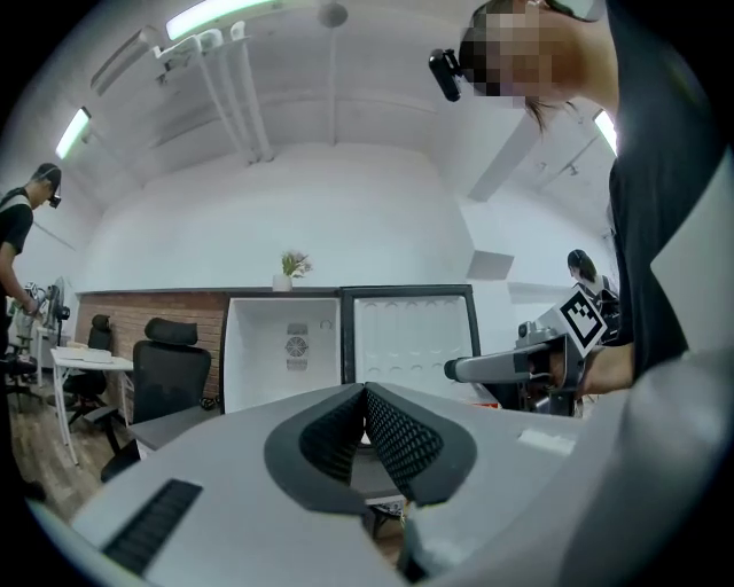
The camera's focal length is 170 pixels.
Question: Pixel <350, 260> is further than pixel <328, 331> by how much? Use cm.
Answer: 39.2 cm farther.

Question: Depth difference? pixel <297, 226> vs. pixel <305, 362>. Use cm.
Answer: About 47.2 cm.

Question: how far away is pixel <274, 148> from pixel <231, 281>
Use cm.
Answer: My estimate is 155.3 cm.

Question: What is the distance between the camera and pixel <364, 174>? Use cm.
Answer: Pixel <364, 174> sits about 137.1 cm away.

Question: For pixel <274, 148> and pixel <231, 281>, which is farther from the camera?
Answer: Pixel <274, 148> is deeper.

